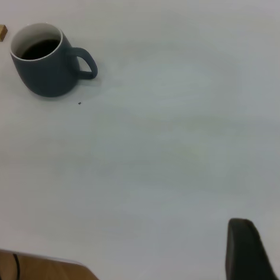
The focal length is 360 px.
For a 0.041 m opening, is the cup at pixel (45, 74) narrow enough?
[A] No [B] Yes
-> [A]
Let me know the depth of the cup at pixel (45, 74).
[A] 2.368 m [B] 0.557 m [C] 1.149 m
-> [B]
